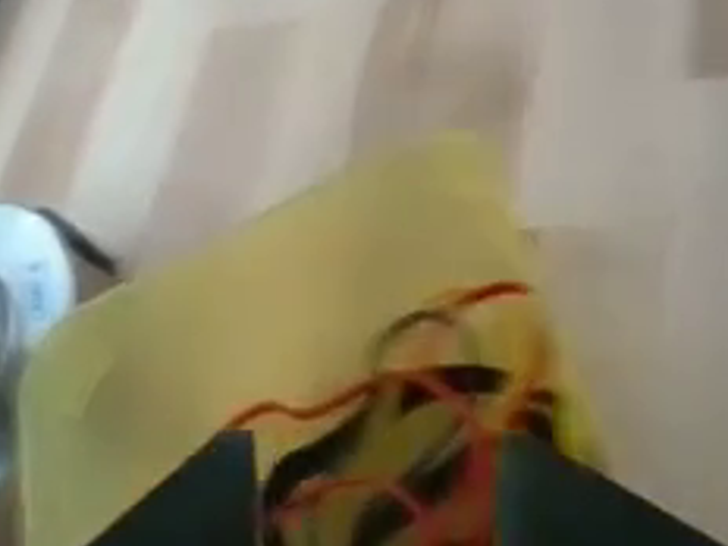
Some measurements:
Q1. Please determine how far apart the spot at pixel 544,186 and the spot at pixel 647,211 are.
(a) 0.7 cm
(b) 0.3 cm
(c) 1.5 cm
(d) 3.1 cm
A1. (d)

Q2. distance camera the spot at pixel 544,186
(a) 67.9 cm
(b) 44.2 cm
(c) 28.8 cm
(d) 18.7 cm
A2. (c)

Q3. For the spot at pixel 437,83 and the spot at pixel 64,67, whose distance to the camera is larger?
(a) the spot at pixel 437,83
(b) the spot at pixel 64,67
A3. (b)

